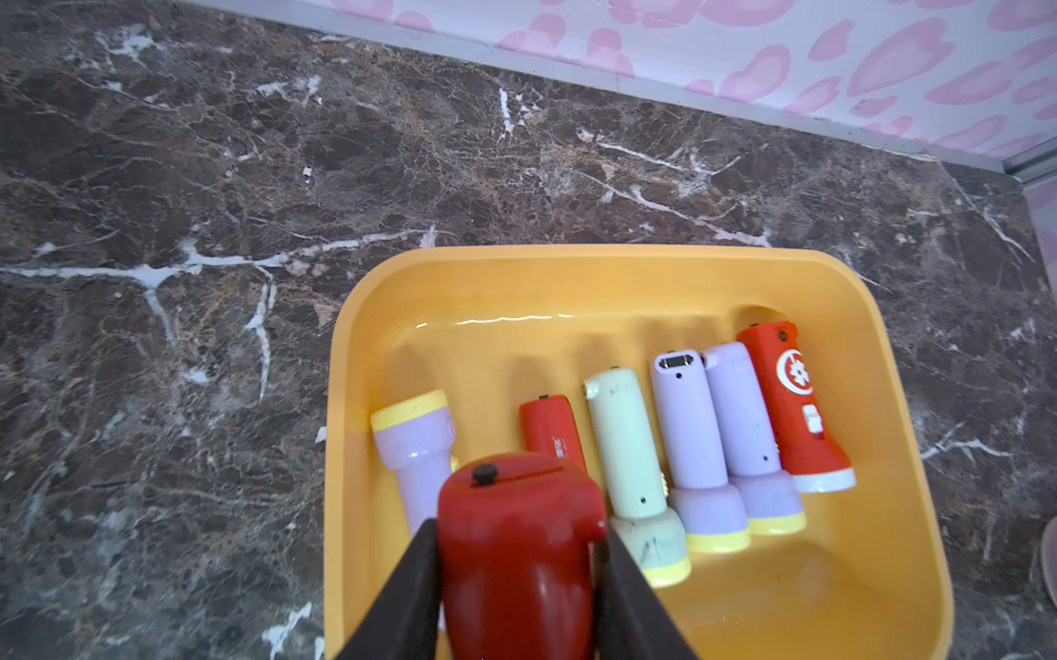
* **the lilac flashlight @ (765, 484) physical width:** 1.4 inches
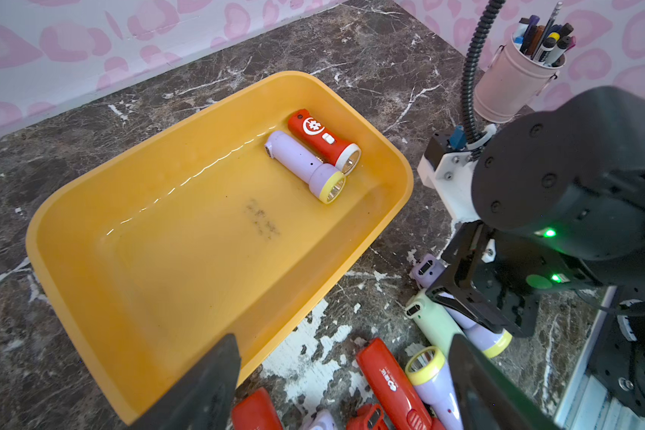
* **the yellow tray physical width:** 9.9 inches
